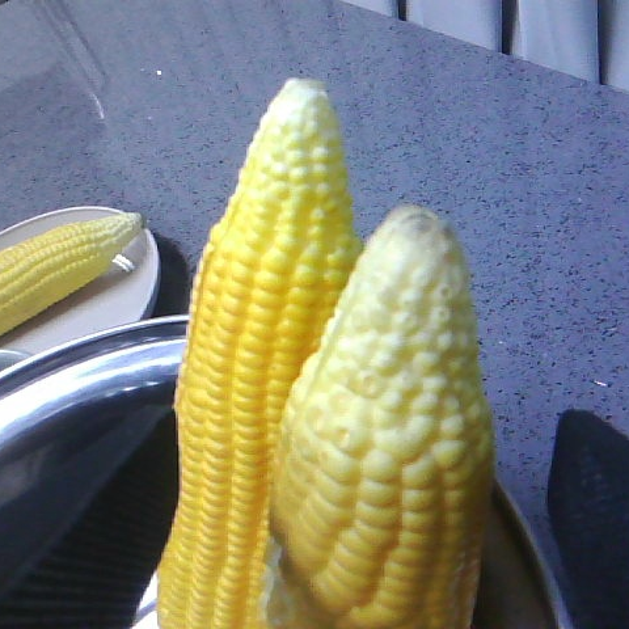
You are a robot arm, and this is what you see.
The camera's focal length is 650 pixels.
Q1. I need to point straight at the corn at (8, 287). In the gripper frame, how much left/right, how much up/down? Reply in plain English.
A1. To line the gripper up with the corn at (8, 287) in its own frame, it should move 219 mm to the left and 71 mm down.

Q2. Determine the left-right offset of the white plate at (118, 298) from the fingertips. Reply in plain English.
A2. The lateral offset of the white plate at (118, 298) from the gripper fingertips is 157 mm to the left.

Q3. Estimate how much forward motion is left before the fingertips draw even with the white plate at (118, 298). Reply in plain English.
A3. The axial distance from the jaws to the white plate at (118, 298) is 289 mm.

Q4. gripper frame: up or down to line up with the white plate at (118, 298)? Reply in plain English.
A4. To aim directly at the white plate at (118, 298), the end effector must shift, in its own frame, down.

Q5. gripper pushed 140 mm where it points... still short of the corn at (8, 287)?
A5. yes

